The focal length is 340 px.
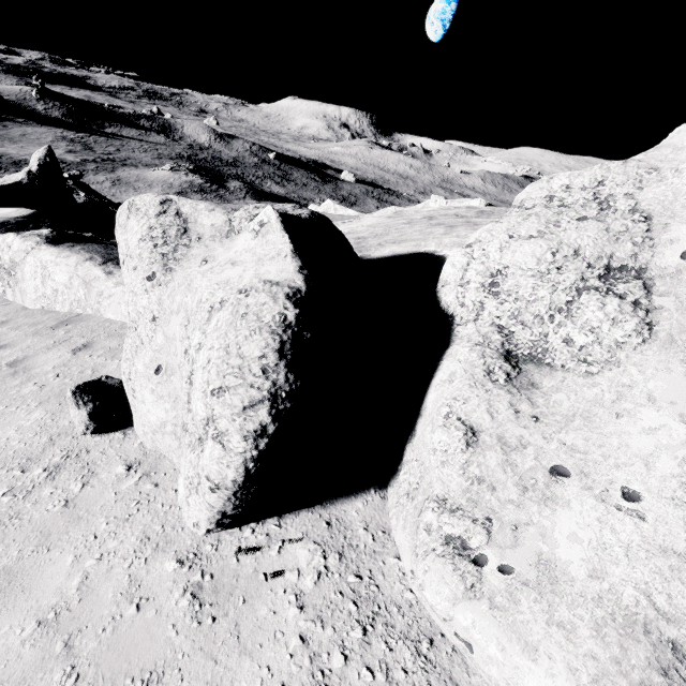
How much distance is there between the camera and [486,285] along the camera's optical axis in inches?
112

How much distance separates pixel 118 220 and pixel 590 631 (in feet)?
14.6

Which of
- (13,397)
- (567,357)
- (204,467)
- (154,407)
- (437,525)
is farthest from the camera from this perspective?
(13,397)

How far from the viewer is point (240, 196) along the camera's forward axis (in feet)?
158

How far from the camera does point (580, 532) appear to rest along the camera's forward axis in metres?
1.68

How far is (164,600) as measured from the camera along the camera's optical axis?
211 centimetres

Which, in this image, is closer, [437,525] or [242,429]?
[437,525]

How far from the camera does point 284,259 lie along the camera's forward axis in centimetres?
252

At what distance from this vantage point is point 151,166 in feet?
192

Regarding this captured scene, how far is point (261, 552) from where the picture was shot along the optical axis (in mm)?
2314

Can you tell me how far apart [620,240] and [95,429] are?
5.16m

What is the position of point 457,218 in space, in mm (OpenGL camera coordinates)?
(1996, 2183, -5996)

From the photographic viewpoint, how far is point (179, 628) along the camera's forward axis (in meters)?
1.96

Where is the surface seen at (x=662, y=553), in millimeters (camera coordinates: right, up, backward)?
(1458, -960, -1563)

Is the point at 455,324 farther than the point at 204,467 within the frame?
Yes

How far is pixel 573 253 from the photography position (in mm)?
2533

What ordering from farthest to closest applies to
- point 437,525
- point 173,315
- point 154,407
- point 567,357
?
point 154,407 → point 173,315 → point 567,357 → point 437,525

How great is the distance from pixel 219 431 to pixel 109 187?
4913 centimetres

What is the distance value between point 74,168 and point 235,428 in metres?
57.3

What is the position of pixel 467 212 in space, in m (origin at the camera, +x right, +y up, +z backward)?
(2.36, 2.46, -6.49)

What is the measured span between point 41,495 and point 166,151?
9115 cm

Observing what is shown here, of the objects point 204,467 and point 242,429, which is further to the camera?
point 204,467

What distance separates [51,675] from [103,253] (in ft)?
36.8
